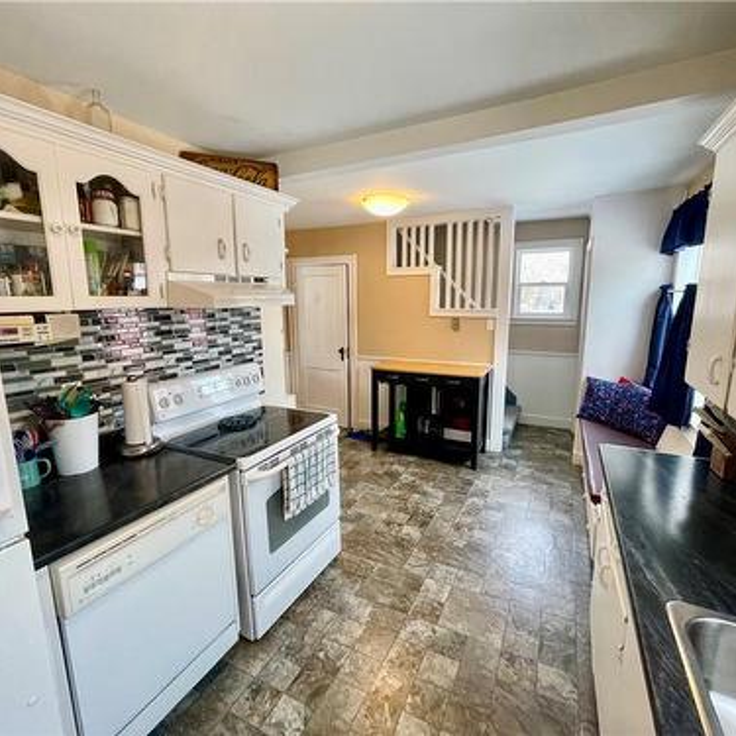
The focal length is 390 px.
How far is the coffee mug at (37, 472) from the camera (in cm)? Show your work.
Edge pixels: (18, 469), (52, 469)
Physical size ~ 12.4 cm
Size in the image = 52 - 18 = 34 px
Depth = focal length * physical size / size in the image = 390 * 12.4 / 34 = 142.2 cm
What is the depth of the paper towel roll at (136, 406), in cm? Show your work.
Edge pixels: (135, 375), (138, 446)
Physical size ~ 31.4 cm
Size in the image = sqrt((138 - 135)**2 + (446 - 375)**2) = 71 px
Depth = focal length * physical size / size in the image = 390 * 31.4 / 71 = 172.5 cm
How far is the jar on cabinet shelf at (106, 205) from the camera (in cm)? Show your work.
Edge pixels: (105, 188), (105, 226)
Physical size ~ 15.4 cm
Size in the image = 226 - 188 = 38 px
Depth = focal length * physical size / size in the image = 390 * 15.4 / 38 = 158.1 cm
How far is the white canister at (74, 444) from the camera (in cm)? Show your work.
Edge pixels: (74, 418), (74, 476)
Physical size ~ 22.8 cm
Size in the image = 476 - 418 = 58 px
Depth = focal length * physical size / size in the image = 390 * 22.8 / 58 = 153.3 cm
